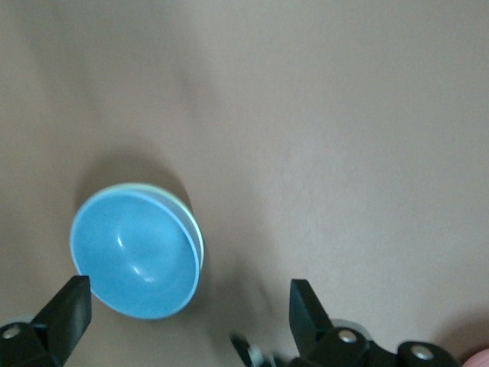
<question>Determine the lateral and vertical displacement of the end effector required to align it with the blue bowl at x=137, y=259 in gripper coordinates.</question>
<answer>Left by 0.073 m, then down by 0.056 m</answer>
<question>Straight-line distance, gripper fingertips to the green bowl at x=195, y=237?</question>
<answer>Approx. 0.179 m</answer>
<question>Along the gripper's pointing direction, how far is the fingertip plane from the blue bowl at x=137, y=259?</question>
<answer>Approx. 0.207 m</answer>
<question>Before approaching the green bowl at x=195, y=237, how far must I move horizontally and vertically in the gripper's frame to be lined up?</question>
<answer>Left by 0.007 m, then down by 0.022 m</answer>
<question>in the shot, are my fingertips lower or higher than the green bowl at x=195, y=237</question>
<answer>Lower</answer>
